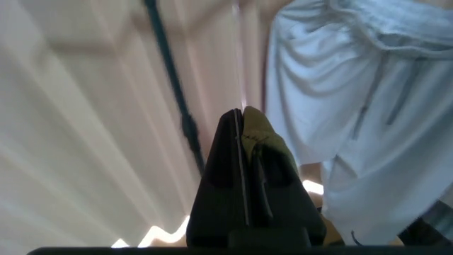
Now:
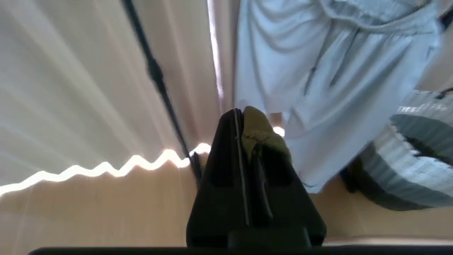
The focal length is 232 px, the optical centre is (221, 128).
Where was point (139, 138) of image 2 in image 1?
[159, 205]
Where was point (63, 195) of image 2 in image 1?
out of view
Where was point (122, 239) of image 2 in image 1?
out of view
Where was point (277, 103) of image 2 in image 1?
[315, 153]
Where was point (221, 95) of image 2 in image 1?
hidden
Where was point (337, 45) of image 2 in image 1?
[392, 79]
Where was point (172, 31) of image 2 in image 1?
[197, 88]
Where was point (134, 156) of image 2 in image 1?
[152, 227]
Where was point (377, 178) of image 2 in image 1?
[446, 230]
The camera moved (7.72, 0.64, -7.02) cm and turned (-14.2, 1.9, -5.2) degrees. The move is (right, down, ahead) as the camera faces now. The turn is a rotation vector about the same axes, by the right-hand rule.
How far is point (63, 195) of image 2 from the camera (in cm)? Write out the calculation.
Match in image 1: out of view, so can't triangulate
Estimated depth ≈ 132.7 cm
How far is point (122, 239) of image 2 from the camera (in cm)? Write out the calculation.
Match in image 1: out of view, so can't triangulate
Estimated depth ≈ 118.0 cm
